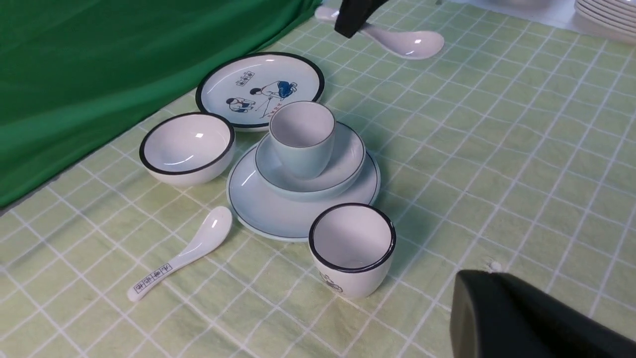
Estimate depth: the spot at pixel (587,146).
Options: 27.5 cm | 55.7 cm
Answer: 55.7 cm
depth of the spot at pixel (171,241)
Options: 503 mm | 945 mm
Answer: 503 mm
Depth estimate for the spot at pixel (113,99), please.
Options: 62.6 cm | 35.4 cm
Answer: 62.6 cm
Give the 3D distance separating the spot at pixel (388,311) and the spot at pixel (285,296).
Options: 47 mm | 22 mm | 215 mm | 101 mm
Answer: 101 mm
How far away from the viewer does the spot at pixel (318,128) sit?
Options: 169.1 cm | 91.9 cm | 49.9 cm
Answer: 49.9 cm
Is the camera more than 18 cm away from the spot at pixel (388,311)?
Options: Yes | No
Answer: Yes
